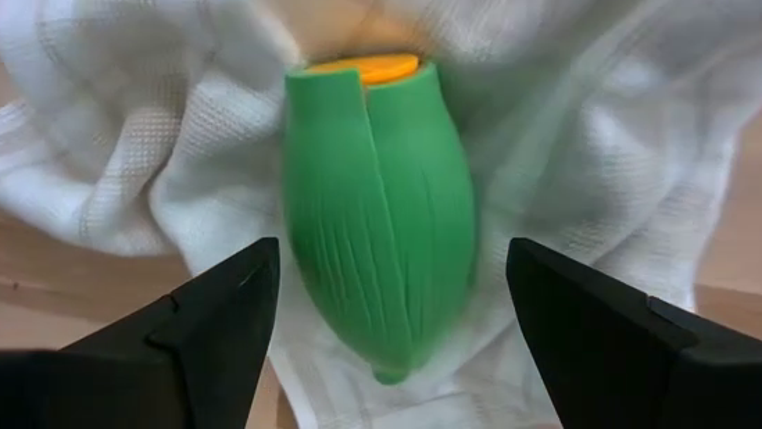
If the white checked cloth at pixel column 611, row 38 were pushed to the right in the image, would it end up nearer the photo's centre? No.
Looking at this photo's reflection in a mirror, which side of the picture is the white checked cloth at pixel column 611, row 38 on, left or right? Left.
